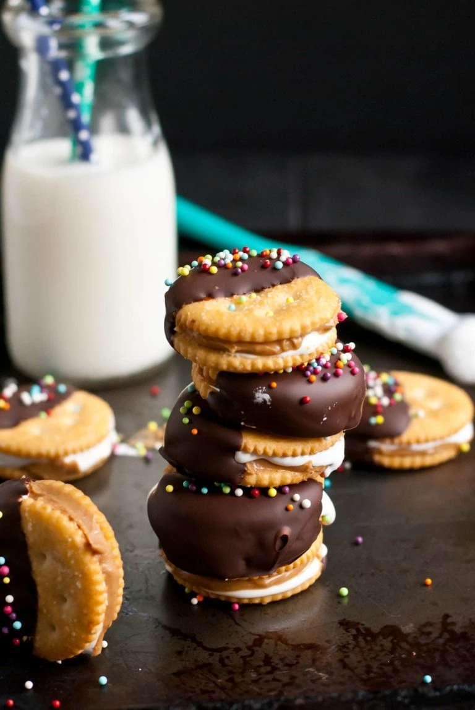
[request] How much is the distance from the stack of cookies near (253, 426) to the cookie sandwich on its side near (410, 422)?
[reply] 4.3 inches
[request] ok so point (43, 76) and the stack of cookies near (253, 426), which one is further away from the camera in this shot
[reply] Point (43, 76)
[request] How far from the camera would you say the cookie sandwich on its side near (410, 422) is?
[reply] 21.3 inches
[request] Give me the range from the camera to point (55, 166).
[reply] 22.5 inches
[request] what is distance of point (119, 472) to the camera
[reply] 21.2 inches
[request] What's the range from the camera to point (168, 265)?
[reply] 23.8 inches
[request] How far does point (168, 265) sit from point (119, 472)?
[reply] 3.8 inches
